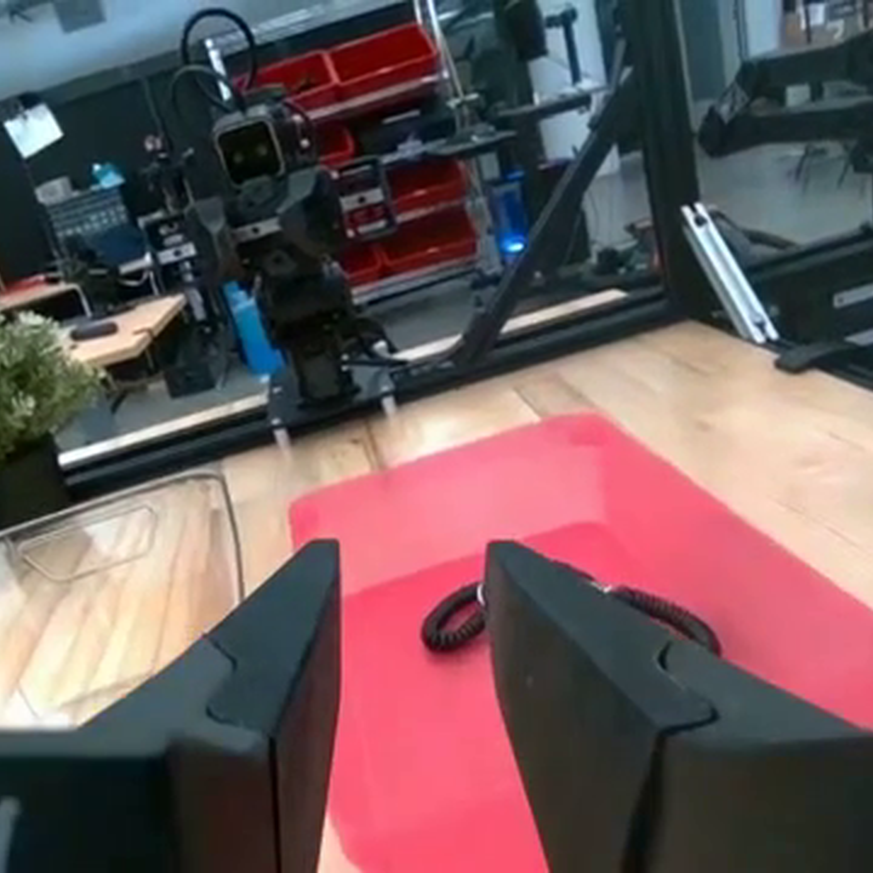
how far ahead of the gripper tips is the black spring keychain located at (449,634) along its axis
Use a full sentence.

Ignoring sideways offset, the black spring keychain located at (449,634) is ahead of the fingertips along the tool axis by 25.4 cm.

